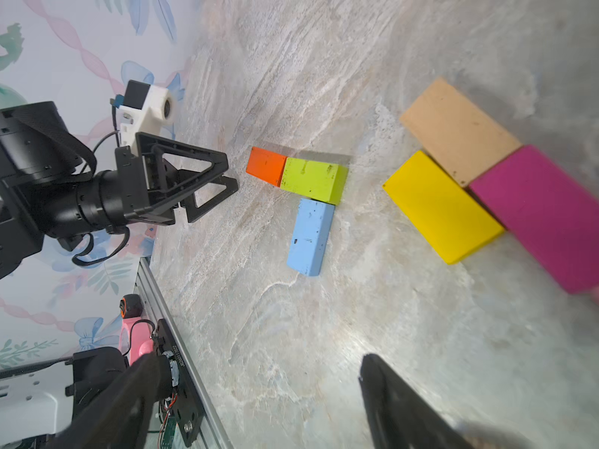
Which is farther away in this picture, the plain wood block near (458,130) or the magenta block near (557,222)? plain wood block
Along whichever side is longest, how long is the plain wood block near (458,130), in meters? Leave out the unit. 0.059
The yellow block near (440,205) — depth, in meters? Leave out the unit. 0.147
